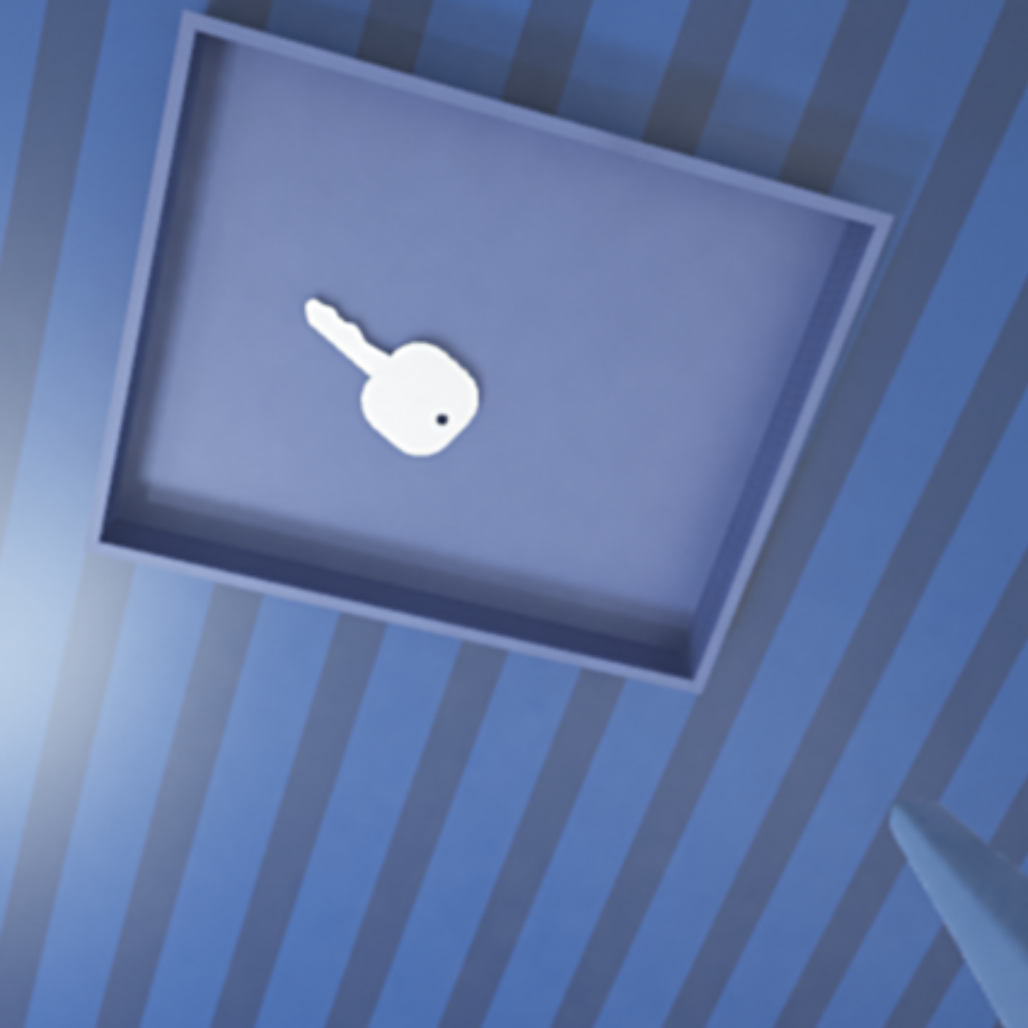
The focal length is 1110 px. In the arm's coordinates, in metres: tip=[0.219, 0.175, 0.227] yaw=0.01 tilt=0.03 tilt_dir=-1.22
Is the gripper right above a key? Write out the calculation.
Key: pixel (405, 385)
Spot straight below the gripper: (404, 401)
Error right in the image ≈ 0.000 m
Error up in the image ≈ 0.004 m
Image right, in the arm's axes = (cos(yaw), sin(yaw)) = (cos(0.01), sin(0.01)) = (1.000, 0.010)
Image up, in the arm's axes = (-sin(yaw), cos(yaw)) = (-0.010, 1.000)
Move = error right × image right + error up × image up = 0.000 × (1.000, 0.010) + 0.004 × (-0.010, 1.000) = (0.000, 0.004) m
Goal = tip + move = (0.219, 0.175) + (0.000, 0.004) = (0.219, 0.179) m
Length of the move = √(0.000² + 0.004²) = 0.004 m
Lined up (within 0.02 m)? 0.004 < 0.02, so yes
